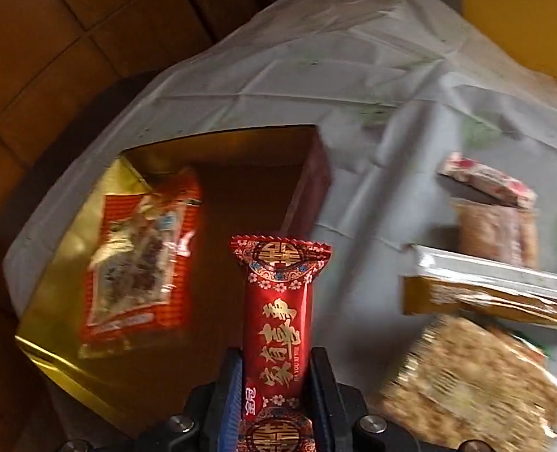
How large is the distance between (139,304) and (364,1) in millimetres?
693

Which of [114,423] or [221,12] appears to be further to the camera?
[221,12]

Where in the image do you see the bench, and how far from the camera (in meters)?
(480, 107), 0.304 meters

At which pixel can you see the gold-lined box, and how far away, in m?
(226,147), 0.354 m

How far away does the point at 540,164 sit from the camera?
247mm

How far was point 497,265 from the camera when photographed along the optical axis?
18.1 cm

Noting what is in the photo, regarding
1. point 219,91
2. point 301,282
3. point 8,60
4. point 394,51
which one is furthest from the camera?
point 8,60

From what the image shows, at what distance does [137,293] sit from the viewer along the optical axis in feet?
0.94

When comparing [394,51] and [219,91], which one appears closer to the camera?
[394,51]

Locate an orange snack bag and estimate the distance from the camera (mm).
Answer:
(141, 266), 306 mm

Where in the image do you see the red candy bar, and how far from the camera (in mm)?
[277, 334], 109 mm

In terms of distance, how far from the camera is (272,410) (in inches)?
3.96

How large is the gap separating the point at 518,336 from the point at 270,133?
263 mm

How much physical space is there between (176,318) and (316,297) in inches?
4.49

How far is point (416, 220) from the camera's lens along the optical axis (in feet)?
0.83

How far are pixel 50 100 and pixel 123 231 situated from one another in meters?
0.71

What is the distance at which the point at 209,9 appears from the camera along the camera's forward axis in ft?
3.57

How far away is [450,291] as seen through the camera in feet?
0.56

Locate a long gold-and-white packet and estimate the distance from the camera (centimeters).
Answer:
(503,300), 16.7 centimeters

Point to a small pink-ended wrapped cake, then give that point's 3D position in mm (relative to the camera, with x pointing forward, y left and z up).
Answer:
(489, 180), at (241, -168, 41)

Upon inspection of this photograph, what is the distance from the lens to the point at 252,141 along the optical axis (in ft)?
1.09

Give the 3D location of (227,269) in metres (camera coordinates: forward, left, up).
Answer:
(0.296, 0.044, -0.037)

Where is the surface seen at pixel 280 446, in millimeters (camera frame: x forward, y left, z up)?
(98, -1, -72)
